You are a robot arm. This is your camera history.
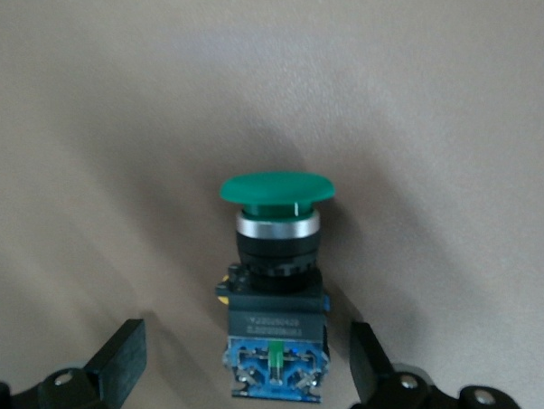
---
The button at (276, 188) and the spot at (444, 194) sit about 6.8 centimetres from each other.
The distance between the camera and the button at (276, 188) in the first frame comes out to 11.0 centimetres.
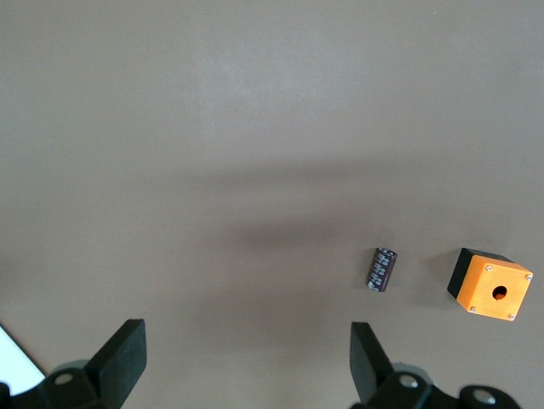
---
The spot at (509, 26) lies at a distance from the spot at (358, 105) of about 22.3 centimetres.
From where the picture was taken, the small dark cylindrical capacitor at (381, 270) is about 52.1 centimetres away.
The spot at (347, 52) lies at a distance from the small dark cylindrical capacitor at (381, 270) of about 31.5 centimetres.
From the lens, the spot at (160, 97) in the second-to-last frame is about 13.7 centimetres away.
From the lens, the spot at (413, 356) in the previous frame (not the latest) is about 14.4 centimetres away.
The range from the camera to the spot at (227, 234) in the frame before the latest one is 14.4 centimetres.
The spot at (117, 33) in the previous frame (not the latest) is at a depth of 13.5 centimetres.
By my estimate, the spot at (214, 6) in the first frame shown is 13.0 centimetres from the camera.
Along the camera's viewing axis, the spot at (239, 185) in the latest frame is 51.9 centimetres out.
